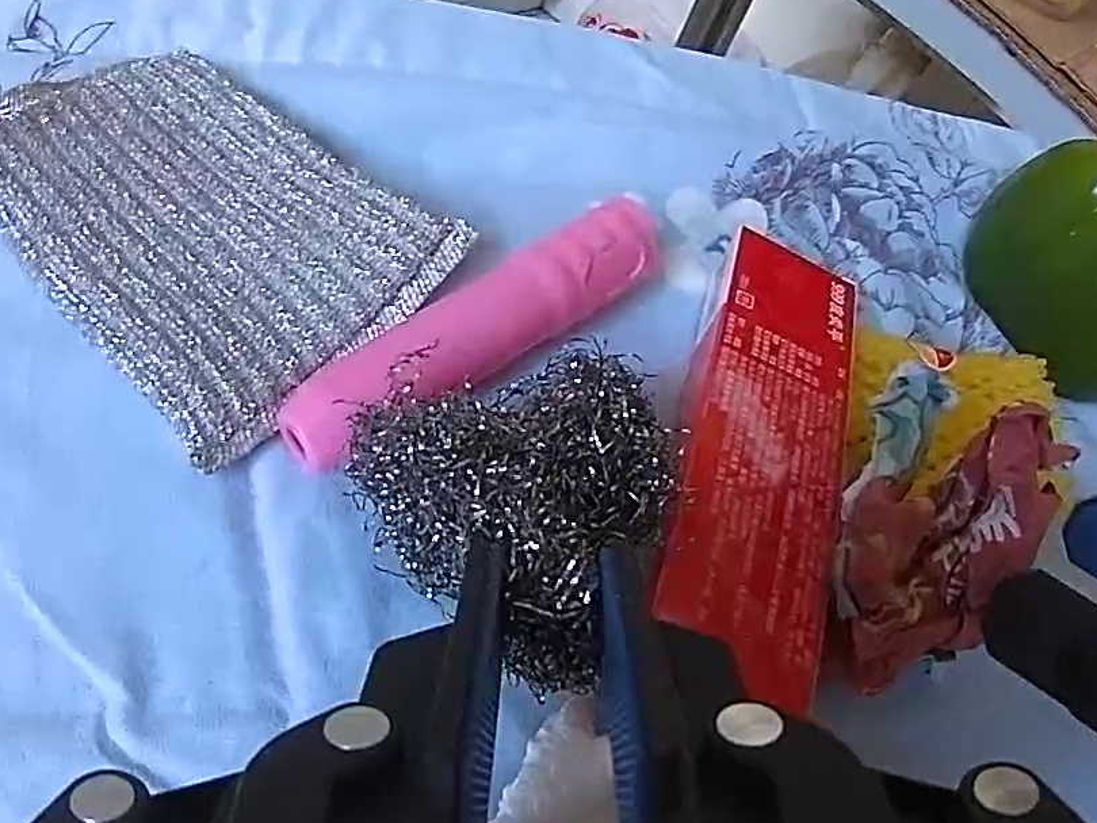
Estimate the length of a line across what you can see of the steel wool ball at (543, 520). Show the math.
Actual size ≈ 5.8 cm
Edge pixels: (407, 579), (675, 465)
Size in the image = sqrt((675 - 407)^2 + (579 - 465)^2) = 291 px
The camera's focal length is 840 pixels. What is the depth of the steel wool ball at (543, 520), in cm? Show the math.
Distance = focal length * actual size / size in the image = 840 * 5.8 / 291 = 16.7 cm
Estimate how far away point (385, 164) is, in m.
0.23
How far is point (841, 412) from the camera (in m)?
0.20
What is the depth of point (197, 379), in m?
0.17
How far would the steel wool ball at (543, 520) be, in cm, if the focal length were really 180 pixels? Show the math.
Distance = focal length * actual size / size in the image = 180 * 5.8 / 291 = 3.6 cm
